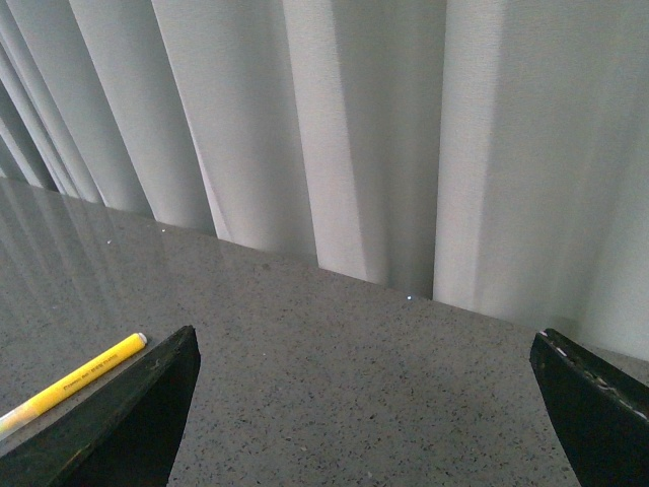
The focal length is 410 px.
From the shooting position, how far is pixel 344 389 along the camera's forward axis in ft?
1.039

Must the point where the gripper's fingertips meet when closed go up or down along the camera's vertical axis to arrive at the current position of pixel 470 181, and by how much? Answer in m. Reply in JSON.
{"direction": "up", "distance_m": 0.075}

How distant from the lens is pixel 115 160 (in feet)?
2.030

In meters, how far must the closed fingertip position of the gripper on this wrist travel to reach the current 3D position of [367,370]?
0.244

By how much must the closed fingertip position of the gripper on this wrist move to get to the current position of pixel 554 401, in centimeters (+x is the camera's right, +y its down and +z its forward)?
(4.4, 1.2, -1.0)

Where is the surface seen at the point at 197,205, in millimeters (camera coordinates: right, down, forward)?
(-181, -62, 573)

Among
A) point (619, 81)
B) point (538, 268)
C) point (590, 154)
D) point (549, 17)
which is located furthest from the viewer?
point (538, 268)

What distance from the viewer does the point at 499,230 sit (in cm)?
33.0

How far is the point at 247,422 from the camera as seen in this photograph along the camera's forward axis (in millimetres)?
301

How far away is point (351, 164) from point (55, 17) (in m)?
0.439

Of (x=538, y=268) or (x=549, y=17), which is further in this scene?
(x=538, y=268)

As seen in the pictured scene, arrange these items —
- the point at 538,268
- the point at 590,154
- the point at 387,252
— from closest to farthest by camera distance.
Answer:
1. the point at 590,154
2. the point at 538,268
3. the point at 387,252

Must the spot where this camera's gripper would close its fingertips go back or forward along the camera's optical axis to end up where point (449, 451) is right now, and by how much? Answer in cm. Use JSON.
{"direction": "forward", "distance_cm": 16.3}

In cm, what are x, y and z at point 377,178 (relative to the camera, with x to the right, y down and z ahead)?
(5.2, -6.9, 39.5)

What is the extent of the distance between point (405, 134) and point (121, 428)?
0.361 metres

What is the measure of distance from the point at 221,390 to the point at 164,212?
350 mm

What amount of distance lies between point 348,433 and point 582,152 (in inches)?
11.03

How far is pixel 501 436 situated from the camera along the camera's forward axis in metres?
0.268

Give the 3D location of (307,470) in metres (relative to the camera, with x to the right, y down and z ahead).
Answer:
(-0.011, 0.146, 0.265)

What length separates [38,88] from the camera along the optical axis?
604 millimetres

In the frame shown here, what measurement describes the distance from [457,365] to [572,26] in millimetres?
251

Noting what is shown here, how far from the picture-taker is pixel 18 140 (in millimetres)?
789

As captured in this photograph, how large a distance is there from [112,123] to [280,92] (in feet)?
0.974

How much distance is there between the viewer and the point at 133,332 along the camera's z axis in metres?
0.406

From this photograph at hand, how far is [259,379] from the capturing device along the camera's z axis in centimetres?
33.5

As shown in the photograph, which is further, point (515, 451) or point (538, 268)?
point (538, 268)
